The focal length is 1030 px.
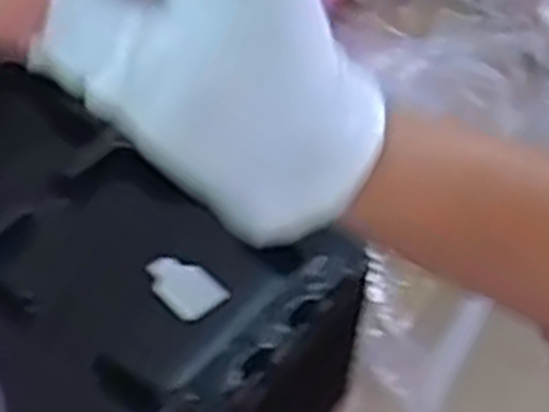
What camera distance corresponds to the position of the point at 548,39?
0.594m

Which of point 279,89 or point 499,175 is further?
point 499,175

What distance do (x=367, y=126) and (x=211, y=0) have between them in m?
0.056

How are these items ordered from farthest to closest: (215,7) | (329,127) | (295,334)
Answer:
(295,334) > (329,127) > (215,7)

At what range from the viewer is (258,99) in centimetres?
24.6

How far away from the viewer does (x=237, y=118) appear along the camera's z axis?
0.815 feet

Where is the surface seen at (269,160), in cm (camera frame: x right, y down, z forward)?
(-0.1, -1.1, 25.8)

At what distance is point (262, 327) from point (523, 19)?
311 mm

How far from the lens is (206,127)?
0.817 ft

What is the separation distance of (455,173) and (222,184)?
0.255 ft

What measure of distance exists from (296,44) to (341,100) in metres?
0.022

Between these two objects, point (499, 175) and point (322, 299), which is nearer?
point (499, 175)

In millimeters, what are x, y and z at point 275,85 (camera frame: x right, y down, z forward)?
(0, -29, 244)

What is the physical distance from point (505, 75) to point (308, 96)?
1.061 ft

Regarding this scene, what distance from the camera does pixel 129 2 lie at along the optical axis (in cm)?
24.0

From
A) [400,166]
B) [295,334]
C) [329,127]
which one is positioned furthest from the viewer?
[295,334]

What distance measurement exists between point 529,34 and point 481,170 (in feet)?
1.039

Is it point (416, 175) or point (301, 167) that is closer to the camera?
point (301, 167)

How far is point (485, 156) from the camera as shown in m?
0.303

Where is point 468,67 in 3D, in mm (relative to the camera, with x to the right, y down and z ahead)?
(104, -74, 547)

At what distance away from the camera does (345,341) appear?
439mm

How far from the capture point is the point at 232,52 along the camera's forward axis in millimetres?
237

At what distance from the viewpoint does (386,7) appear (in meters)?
0.641
